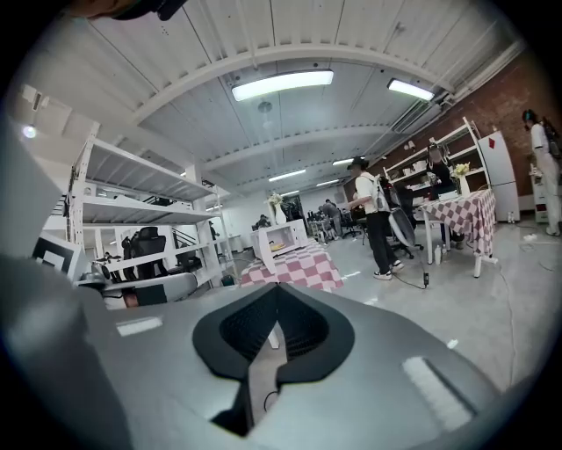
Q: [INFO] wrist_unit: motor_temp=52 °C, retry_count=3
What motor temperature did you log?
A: The logged motor temperature is 52 °C.
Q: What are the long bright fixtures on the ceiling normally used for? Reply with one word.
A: Lighting
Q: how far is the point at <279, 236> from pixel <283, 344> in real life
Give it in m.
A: 1.01 m
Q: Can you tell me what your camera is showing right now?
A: I see a large workshop-like room with white metal shelves, tables with checkered cloths, several people in the background, and a gripper close to the camera.
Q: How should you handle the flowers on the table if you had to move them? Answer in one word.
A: Gently
